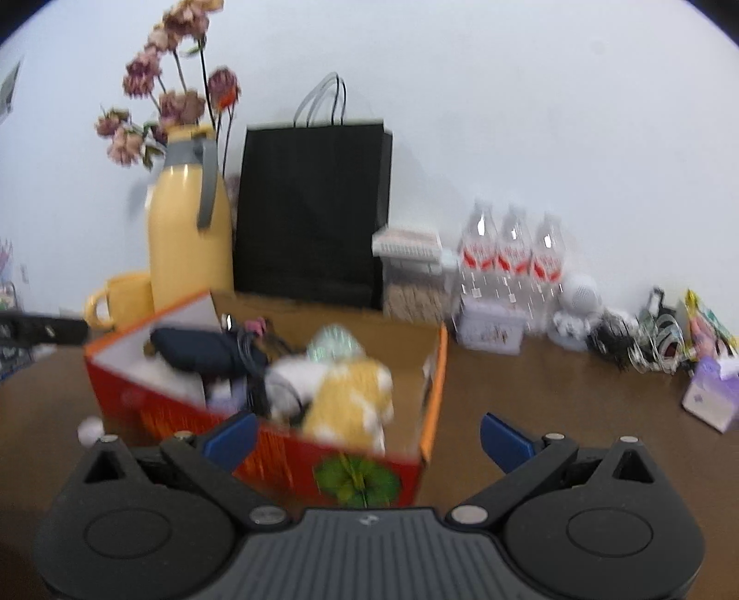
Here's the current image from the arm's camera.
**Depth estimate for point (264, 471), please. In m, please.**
Approx. 0.227 m.

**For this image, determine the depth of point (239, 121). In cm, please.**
Approx. 58.3 cm.

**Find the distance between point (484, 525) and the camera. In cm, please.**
Approx. 5.3 cm.

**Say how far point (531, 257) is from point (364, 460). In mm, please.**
Approx. 486 mm.

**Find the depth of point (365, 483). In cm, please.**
Approx. 20.5 cm.

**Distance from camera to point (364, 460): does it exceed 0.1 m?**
Yes.

